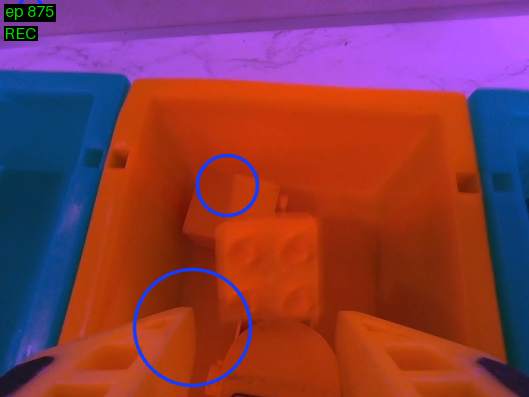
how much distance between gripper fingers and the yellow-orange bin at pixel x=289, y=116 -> 71 millimeters
